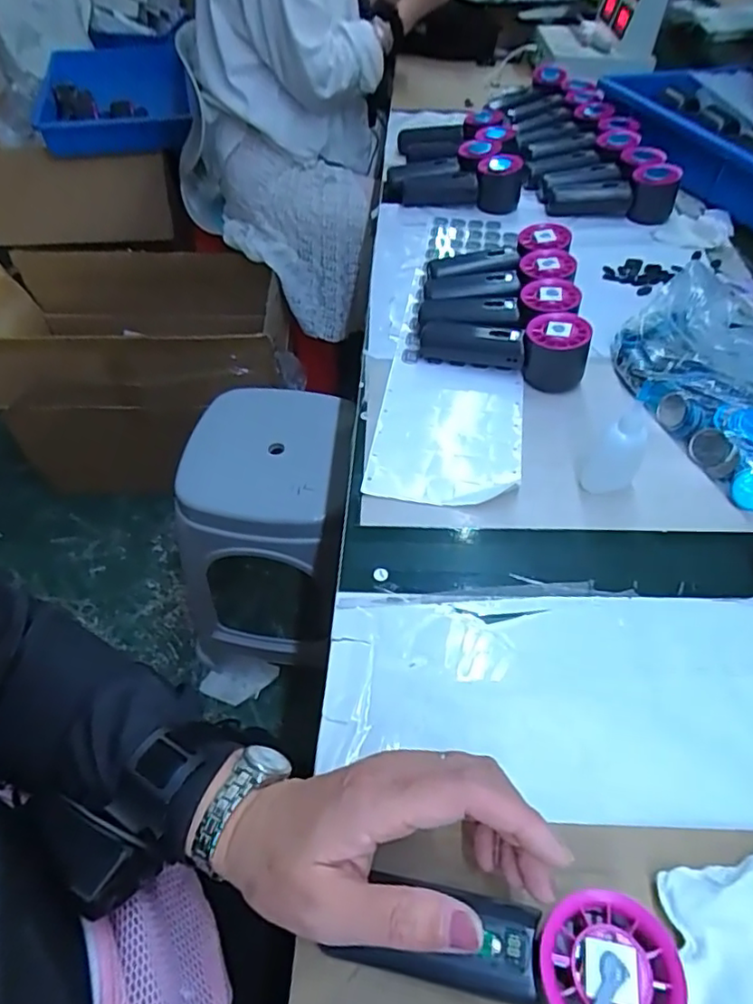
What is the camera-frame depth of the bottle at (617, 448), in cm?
46.1
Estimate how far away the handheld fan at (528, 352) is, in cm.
56.4
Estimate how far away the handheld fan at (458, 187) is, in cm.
79.2
